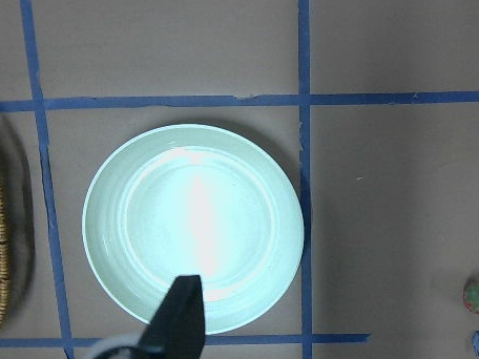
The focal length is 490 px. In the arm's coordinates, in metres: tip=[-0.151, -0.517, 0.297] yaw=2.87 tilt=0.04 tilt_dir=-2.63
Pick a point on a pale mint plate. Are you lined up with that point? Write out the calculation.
Pale mint plate: pixel (190, 198)
Where the gripper would land: (324, 154)
Offset right in the image ~ -0.124 m
Offset up in the image ~ -0.040 m
Image right, in the arm's axes = (cos(yaw), sin(yaw)) = (cos(2.87), sin(2.87)) = (-0.963, 0.268)
Image up, in the arm's axes = (-sin(yaw), cos(yaw)) = (-0.268, -0.963)
Move = offset right * image right + offset up * image up = -0.124 * (-0.963, 0.268) + (-0.040) * (-0.268, -0.963) = (0.130, 0.005) m
Target = tip + move = (-0.151, -0.517) + (0.130, 0.005) = (-0.021, -0.512) m
Distance to move = sqrt(0.130**2 + 0.005**2) = 0.130 m
Lined up (within 0.02 m)? 0.130 >= 0.02, so no
